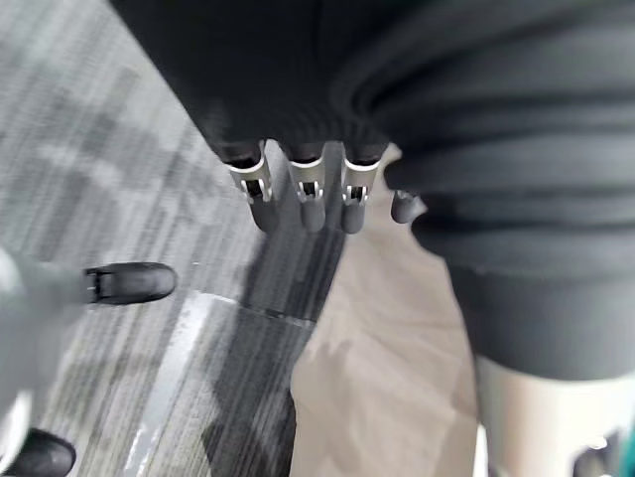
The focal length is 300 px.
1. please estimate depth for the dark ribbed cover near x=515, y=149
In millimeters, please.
49
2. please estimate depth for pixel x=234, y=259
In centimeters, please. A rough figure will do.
60
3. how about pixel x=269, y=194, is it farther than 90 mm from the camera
Yep
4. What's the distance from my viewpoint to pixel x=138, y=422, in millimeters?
532
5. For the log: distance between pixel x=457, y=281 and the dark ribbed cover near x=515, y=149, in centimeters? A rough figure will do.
3
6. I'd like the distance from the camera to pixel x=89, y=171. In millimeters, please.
521
